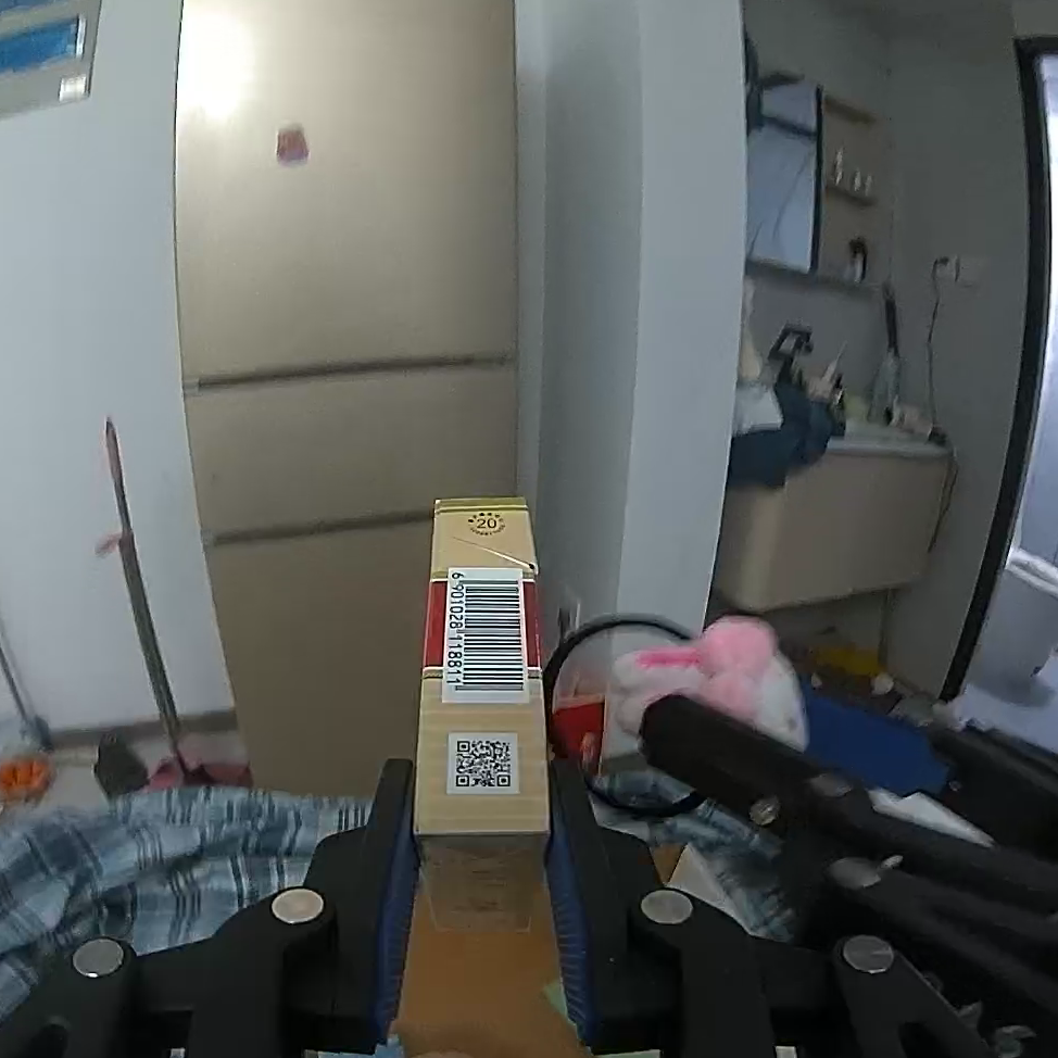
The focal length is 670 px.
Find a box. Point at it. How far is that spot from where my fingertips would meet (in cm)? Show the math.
Where the fingertips would meet: at (481, 780), depth ≈ 13.1 cm
Box: at (483, 734), depth ≈ 11.0 cm
Forward = object depth − fingertip depth = 11.0 − 13.1 = -2.1 cm
Right of the fingertips ≈ 0.0 cm
Down from the fingertips ≈ -1.3 cm
Total distance = √(forward² + right² + down²) = √((-2.1)² + 0.0² + (-1.3)²) = 2.5 cm
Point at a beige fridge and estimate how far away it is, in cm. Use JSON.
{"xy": [345, 136], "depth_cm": 77.7}
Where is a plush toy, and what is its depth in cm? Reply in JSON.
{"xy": [738, 670], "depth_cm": 14.1}
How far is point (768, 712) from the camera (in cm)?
14.1
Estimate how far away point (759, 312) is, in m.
1.59
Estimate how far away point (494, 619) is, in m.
0.13
